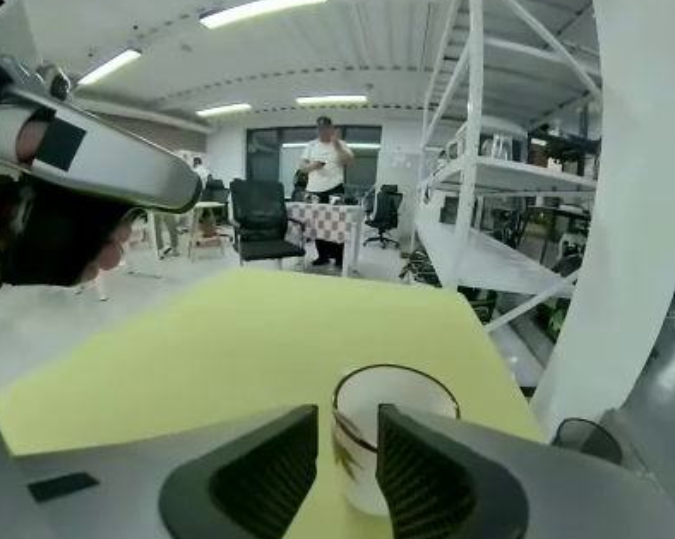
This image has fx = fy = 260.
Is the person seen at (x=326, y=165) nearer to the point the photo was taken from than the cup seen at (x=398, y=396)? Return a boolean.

False

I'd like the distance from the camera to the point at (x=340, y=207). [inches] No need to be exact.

About 91 in.

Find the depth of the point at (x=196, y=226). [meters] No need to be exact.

About 3.12 m.

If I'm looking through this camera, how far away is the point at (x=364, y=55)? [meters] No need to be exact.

About 2.93 m.

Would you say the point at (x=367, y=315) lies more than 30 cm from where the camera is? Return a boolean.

True

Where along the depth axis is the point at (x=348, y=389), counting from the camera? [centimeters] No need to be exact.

About 16 cm.

